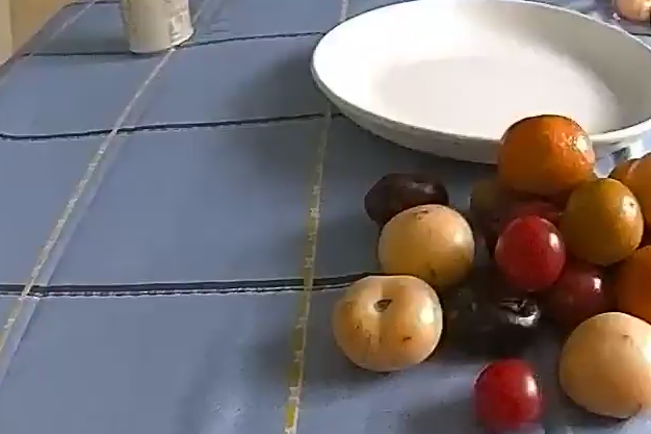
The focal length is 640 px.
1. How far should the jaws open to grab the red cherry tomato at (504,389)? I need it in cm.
2.5cm.
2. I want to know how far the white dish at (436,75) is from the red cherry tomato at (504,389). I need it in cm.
29.6cm.
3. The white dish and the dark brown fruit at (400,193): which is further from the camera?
The white dish.
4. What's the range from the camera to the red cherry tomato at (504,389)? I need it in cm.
23.7cm.
